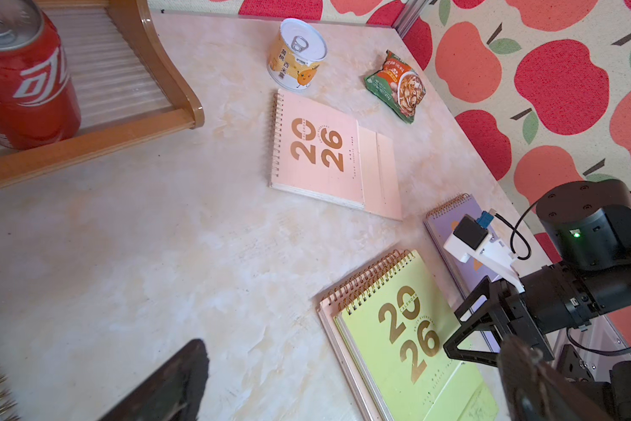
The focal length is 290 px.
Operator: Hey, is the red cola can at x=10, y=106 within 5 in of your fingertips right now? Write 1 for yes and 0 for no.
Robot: 0
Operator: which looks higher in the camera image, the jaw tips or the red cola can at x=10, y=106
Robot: the red cola can at x=10, y=106
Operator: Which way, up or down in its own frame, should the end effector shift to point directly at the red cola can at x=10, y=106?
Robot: up
